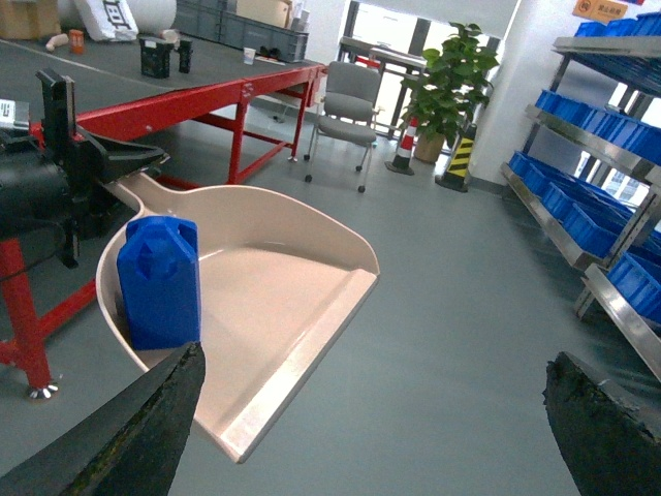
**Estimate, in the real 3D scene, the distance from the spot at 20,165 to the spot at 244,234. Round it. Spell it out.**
eighteen centimetres

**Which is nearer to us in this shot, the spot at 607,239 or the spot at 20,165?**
the spot at 20,165

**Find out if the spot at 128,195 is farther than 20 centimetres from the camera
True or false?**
true

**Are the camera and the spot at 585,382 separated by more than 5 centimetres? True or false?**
true

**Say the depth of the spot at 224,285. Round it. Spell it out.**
thirty-six centimetres

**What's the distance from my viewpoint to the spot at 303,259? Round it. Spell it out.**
forty-one centimetres

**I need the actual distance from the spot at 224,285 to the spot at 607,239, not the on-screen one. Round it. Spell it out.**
two hundred fifty-eight centimetres

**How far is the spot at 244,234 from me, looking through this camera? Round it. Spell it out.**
forty centimetres

